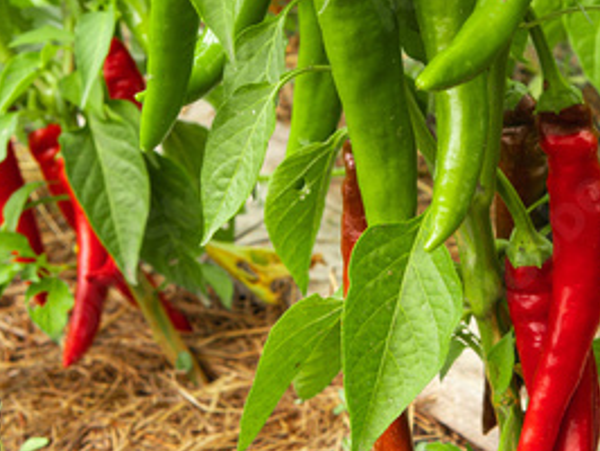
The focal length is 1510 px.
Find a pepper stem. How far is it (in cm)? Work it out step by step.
Position in the image: (553, 77)
Opposite edges: (531, 12), (562, 109)
Size in the image = √((562 − 531)² + (109 − 12)²) = 102 px
Actual size ≈ 3.9 cm
Depth = focal length × actual size ÷ size in the image = 1510 × 3.9 ÷ 102 = 57.7 cm
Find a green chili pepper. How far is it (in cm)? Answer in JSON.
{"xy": [440, 19], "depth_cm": 52.2}
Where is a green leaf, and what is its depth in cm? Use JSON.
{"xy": [393, 325], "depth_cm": 53.9}
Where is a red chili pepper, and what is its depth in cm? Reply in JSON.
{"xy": [569, 292], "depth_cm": 56.4}
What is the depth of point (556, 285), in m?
0.567
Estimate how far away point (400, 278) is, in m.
0.545
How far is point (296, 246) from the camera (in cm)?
61.8
